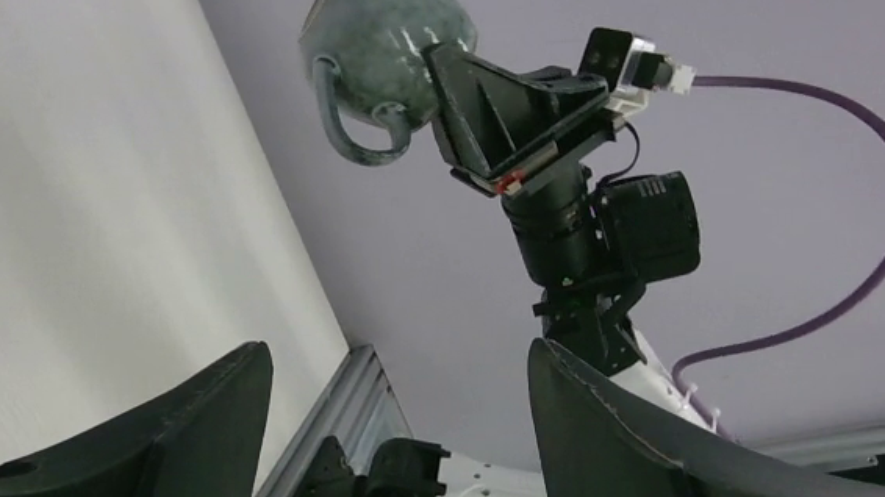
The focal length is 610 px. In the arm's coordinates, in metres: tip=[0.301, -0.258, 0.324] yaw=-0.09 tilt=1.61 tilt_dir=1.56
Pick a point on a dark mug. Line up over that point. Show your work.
Dark mug: pixel (382, 8)
Where the gripper would land: left of the image
Error right in the image ≈ 0.009 m
Error up in the image ≈ 0.250 m
Image right, in the arm's axes = (cos(yaw), sin(yaw)) = (cos(-0.09), sin(-0.09)) = (0.996, -0.090)
Image up, in the arm's axes = (-sin(yaw), cos(yaw)) = (0.090, 0.996)
Move = error right × image right + error up × image up = 0.009 × (0.996, -0.090) + 0.250 × (0.090, 0.996) = (0.031, 0.248) m
Target = tip + move = (0.301, -0.258) + (0.031, 0.248) = (0.332, -0.010) m
Length of the move = √(0.031² + 0.248²) = 0.250 m
Lined up to begin with (within 0.02 m)? 0.250 ≥ 0.02, so no
